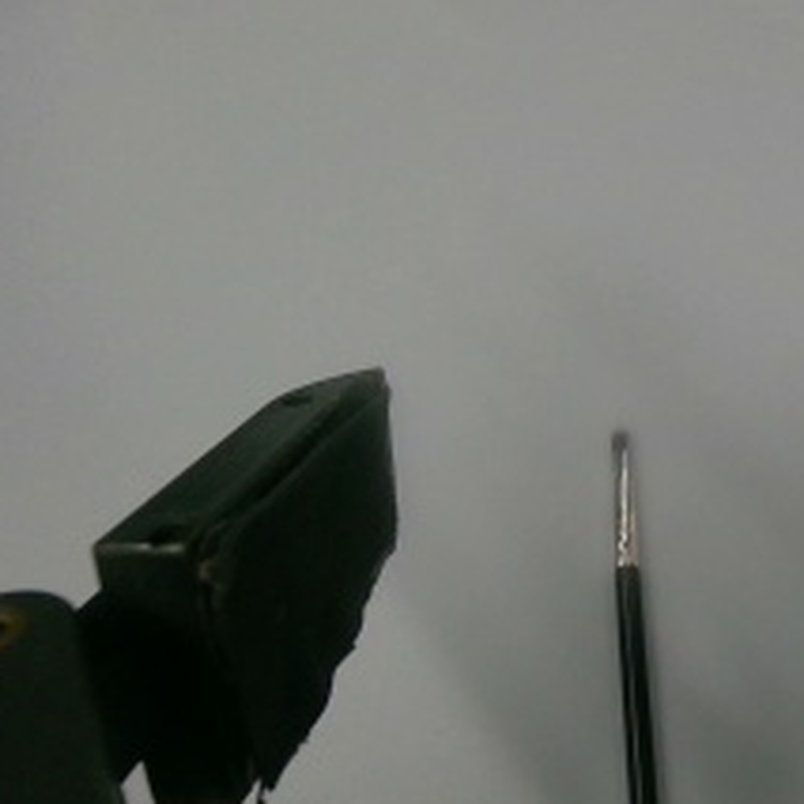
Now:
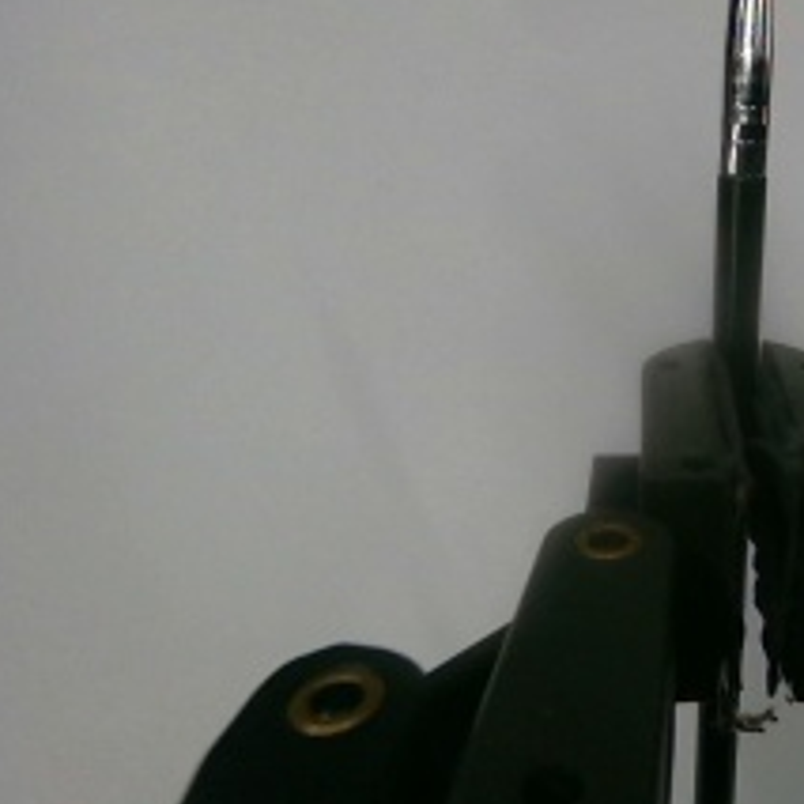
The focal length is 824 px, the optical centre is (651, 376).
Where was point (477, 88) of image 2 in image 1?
[419, 73]
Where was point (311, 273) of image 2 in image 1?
[277, 241]
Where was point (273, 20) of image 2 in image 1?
[220, 39]
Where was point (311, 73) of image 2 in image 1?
[261, 77]
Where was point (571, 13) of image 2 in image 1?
[500, 5]
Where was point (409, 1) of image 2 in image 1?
[348, 11]
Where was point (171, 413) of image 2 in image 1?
[149, 376]
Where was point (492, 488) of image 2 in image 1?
[474, 404]
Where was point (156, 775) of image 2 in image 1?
hidden
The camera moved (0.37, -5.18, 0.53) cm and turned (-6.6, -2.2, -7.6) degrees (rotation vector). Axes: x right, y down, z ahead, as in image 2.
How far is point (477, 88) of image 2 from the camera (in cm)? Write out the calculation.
Match in image 1: (419, 73)
Lens distortion: small
Without the rotation = (419, 73) rotated by (6.6, 2.2, 7.6) degrees = (492, -64)
Parallax in y = -64 - 88 = -152 px
Pixels from centre = -64 - 376 = -440 px
Depth = (focal length * move down - pixels from centre * move ahead) / parallax = (824 * (-5.18) - (-440) * 0.53) / (-152) = (-4268.32 - (-233.2)) / (-152) = -4035.12 / (-152) = 26.5 cm
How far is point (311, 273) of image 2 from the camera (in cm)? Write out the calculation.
Match in image 1: (277, 241)
Lens distortion: small
Without the rotation = (277, 241) rotated by (6.6, 2.2, 7.6) degrees = (332, 97)
Parallax in y = 97 - 273 = -176 px
Pixels from centre = 97 - 376 = -279 px
Depth = (focal length * move down - pixels from centre * move ahead) / parallax = (824 * (-5.18) - (-279) * 0.53) / (-176) = (-4268.32 - (-147.87)) / (-176) = -4120.45 / (-176) = 23.4 cm
